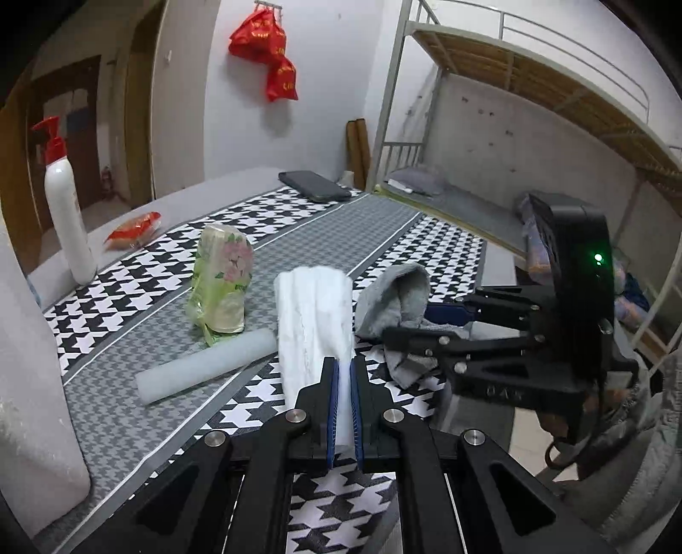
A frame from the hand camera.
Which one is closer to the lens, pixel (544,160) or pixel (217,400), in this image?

pixel (217,400)

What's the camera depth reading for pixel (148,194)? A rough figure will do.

2.0 meters

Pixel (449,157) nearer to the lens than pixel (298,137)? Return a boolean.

false

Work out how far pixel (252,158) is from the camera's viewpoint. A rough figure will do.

1.3 meters

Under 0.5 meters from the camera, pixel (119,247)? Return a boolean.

true

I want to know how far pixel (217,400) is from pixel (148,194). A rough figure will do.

2.8 meters

